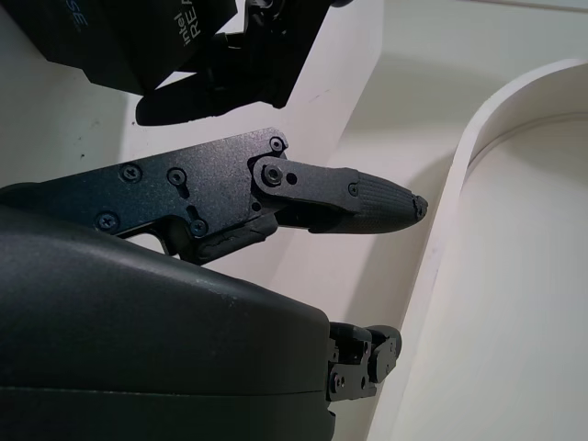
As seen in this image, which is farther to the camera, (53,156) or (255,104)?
(255,104)

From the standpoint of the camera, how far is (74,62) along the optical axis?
195 millimetres

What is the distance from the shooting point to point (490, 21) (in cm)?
136.6

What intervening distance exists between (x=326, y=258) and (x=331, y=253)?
19 mm

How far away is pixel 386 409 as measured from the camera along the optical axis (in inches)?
23.31

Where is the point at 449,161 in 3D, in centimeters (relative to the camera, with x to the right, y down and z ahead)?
(44.5, -18.1, 108.3)

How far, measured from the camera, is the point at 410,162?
109.0cm

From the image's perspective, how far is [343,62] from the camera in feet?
2.275

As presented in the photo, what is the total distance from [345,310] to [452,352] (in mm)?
249

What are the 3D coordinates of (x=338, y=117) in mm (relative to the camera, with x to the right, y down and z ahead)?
(78, -220, 762)

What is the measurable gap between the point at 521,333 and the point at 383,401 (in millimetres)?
394

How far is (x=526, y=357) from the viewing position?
75.6 centimetres

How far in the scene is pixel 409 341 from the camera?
2.118ft

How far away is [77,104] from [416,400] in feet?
2.542

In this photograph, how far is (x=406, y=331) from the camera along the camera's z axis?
65.3 cm

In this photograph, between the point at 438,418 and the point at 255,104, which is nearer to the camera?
the point at 255,104

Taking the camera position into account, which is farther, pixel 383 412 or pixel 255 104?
pixel 383 412

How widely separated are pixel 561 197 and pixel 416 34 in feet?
2.647

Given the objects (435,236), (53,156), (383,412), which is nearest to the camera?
(53,156)

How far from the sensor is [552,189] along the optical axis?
0.974 metres

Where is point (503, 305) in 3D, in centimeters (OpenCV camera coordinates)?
(46.0, 19.2, 82.0)

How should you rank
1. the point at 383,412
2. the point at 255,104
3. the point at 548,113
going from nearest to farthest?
the point at 255,104, the point at 383,412, the point at 548,113

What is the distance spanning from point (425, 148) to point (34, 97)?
1.061 meters
